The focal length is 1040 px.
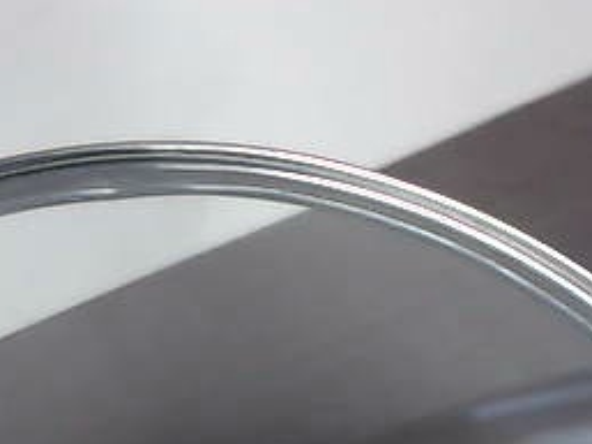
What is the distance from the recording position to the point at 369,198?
0.595ft

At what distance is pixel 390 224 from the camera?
187 mm

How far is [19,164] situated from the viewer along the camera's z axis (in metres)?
0.170

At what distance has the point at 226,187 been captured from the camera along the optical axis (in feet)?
0.605

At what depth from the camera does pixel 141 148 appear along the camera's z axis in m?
0.180

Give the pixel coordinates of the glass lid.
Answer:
(153, 392)

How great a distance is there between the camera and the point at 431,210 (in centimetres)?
18.2

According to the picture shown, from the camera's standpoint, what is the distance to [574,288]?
181 millimetres
